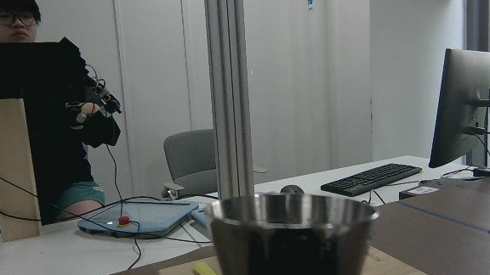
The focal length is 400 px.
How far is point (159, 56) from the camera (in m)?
2.549
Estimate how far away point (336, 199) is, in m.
0.294
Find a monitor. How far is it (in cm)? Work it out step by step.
Position in the image: (467, 75)
Edges: (455, 158), (471, 51)
Span in the image = √((471 − 455)² + (158 − 51)²) = 108 px
True span ≈ 31.2 cm
Depth = focal length × true span / span in the image = 400 × 31.2 / 108 = 115.6 cm
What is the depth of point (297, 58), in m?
3.024
